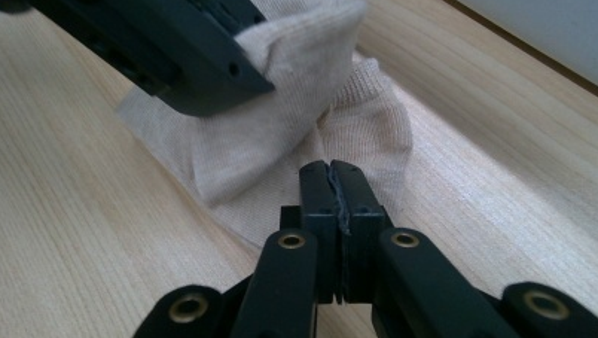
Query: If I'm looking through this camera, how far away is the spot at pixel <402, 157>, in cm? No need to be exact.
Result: 10 cm.
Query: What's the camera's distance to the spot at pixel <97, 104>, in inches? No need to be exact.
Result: 6 in.
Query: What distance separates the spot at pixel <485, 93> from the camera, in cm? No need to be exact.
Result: 12 cm.
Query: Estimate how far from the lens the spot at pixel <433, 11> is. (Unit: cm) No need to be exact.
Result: 14 cm.
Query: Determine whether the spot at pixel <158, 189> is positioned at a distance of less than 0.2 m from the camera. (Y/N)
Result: Y.
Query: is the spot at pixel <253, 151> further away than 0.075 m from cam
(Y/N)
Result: Y.
